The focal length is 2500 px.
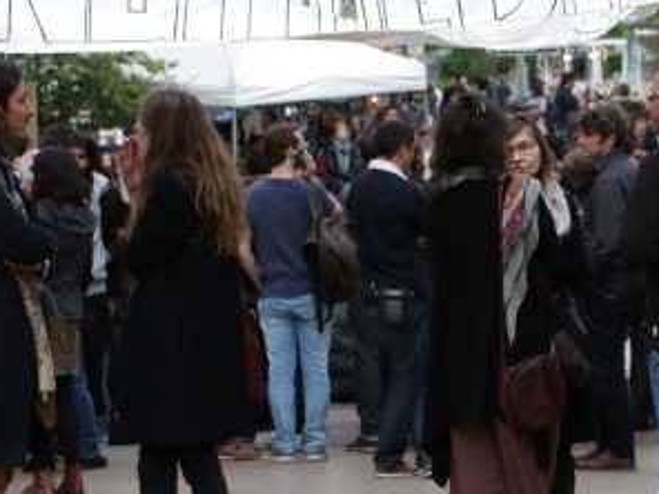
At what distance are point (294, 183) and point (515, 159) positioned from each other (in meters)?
3.53

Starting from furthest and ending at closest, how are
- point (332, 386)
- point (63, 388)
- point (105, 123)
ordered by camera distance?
point (105, 123)
point (332, 386)
point (63, 388)

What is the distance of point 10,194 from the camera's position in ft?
28.5

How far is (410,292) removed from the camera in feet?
42.9

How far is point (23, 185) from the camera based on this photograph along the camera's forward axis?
13.6 m

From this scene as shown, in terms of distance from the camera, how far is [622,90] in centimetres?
3931

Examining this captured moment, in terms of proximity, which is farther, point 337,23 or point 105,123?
point 105,123

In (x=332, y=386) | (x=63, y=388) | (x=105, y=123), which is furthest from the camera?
(x=105, y=123)

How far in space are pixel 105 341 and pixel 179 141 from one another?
18.3ft

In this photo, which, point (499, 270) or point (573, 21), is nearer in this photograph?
point (499, 270)

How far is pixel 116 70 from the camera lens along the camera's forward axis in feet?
88.4

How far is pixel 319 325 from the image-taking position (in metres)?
13.8

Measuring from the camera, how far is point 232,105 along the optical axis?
74.4 ft

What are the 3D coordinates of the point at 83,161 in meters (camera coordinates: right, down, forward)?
(-1.36, -0.47, 13.83)

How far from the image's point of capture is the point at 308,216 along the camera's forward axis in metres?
13.7

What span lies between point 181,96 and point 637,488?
14.5 feet

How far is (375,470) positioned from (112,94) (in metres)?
14.4

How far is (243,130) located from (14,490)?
830 inches

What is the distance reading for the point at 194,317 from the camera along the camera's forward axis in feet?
27.9

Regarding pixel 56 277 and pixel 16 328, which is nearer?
pixel 16 328

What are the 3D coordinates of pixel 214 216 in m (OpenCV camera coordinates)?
(-0.39, -0.10, 8.46)

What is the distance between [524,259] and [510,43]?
381 centimetres

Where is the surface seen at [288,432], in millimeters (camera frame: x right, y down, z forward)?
(-225, 1014, 13627)
